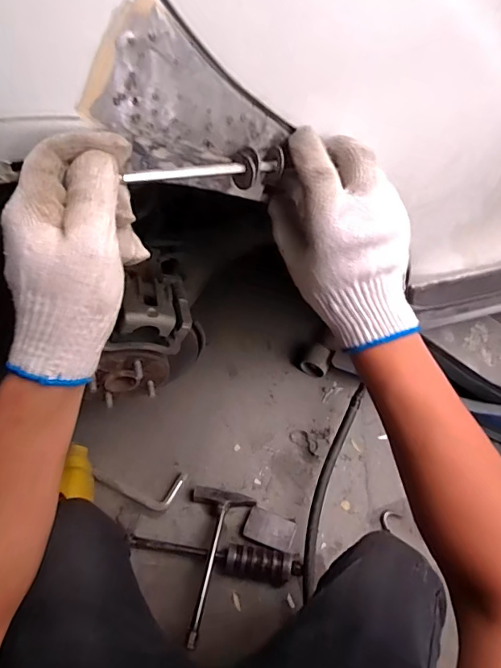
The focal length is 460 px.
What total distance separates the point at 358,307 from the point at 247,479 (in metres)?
0.695

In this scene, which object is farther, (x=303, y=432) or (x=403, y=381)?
(x=303, y=432)

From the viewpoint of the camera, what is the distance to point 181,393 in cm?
102.4

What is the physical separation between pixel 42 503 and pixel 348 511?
2.392ft

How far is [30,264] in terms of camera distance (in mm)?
248

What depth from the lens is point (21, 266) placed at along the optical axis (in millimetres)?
250

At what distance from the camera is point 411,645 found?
0.534 meters

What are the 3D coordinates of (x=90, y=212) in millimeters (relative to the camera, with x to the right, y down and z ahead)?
(-88, -66, 254)

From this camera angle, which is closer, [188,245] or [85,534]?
[85,534]

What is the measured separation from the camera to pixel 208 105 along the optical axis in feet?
0.989

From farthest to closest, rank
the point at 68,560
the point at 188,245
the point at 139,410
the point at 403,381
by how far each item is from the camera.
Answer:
the point at 139,410, the point at 188,245, the point at 68,560, the point at 403,381

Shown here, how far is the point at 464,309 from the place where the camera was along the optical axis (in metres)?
0.721

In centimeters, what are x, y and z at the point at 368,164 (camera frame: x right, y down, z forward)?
(7.9, -11.4, 31.2)

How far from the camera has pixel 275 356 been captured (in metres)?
1.084

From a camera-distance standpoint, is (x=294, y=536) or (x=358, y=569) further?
(x=294, y=536)

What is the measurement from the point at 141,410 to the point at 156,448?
0.291 ft

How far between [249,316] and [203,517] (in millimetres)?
457

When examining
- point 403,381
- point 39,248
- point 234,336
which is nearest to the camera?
point 39,248

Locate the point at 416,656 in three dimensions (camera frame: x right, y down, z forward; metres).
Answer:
(0.188, 0.366, 0.526)

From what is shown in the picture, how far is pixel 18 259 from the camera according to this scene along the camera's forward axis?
9.88 inches

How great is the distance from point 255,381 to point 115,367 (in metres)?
0.427

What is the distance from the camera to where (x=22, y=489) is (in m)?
0.293

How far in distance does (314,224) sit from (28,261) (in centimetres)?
18.1
